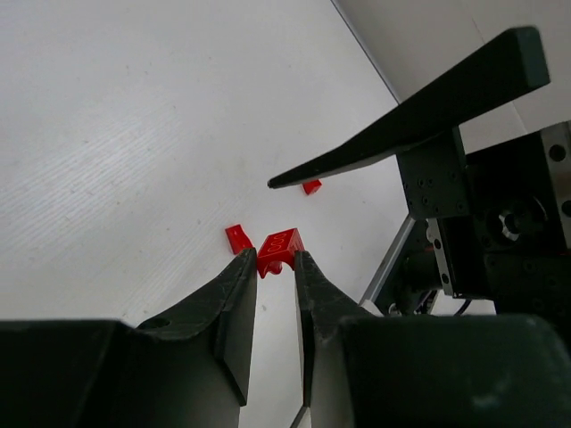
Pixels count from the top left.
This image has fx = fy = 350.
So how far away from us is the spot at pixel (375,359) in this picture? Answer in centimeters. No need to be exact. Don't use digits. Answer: Three centimetres.
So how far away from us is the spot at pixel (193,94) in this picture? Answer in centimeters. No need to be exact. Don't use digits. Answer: Forty centimetres.
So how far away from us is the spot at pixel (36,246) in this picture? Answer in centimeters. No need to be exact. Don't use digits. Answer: Twenty-nine centimetres.
